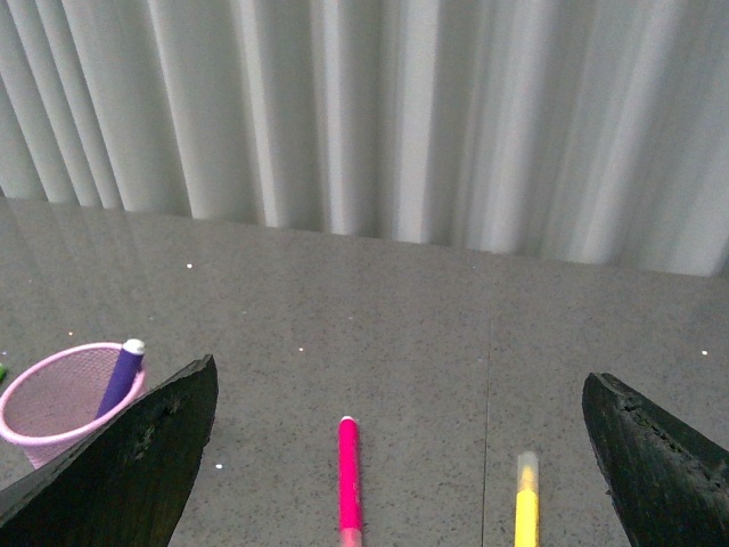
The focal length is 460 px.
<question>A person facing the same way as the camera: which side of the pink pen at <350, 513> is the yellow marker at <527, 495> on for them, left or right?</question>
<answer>right</answer>
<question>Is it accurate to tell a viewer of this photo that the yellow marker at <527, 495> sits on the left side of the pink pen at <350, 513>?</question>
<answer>no</answer>
